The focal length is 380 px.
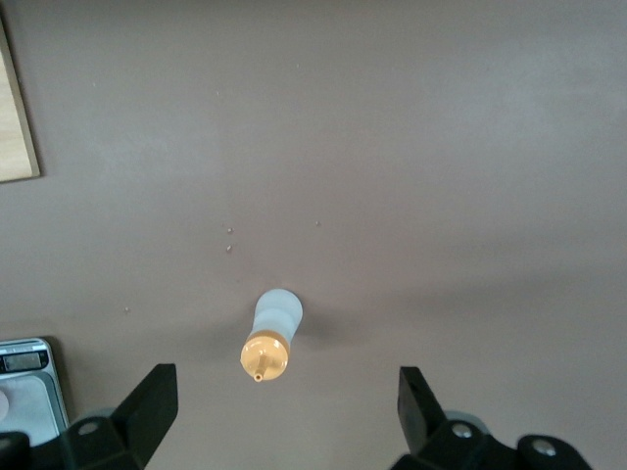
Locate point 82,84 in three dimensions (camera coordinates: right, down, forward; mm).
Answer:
(-333, -217, 536)

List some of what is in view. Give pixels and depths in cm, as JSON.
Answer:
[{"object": "sauce bottle", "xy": [271, 338], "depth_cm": 41.1}]

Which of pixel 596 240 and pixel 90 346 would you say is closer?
pixel 596 240

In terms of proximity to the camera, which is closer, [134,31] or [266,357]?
[266,357]

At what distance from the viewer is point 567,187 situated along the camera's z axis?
21.35 inches

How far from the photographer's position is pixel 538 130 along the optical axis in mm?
532

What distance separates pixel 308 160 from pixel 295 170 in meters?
0.024

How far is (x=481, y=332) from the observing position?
0.577m

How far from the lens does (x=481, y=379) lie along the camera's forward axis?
1.931 feet

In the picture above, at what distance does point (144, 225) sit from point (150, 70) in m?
0.221

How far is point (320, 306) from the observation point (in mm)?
577

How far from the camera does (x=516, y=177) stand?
1.778 ft

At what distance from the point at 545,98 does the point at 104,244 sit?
0.674 metres

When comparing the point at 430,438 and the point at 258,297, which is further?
the point at 258,297

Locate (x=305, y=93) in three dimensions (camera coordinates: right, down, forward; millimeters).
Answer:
(-15, -201, 531)

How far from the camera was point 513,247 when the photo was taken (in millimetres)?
557

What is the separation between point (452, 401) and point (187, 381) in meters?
0.420

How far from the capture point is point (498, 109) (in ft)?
1.734
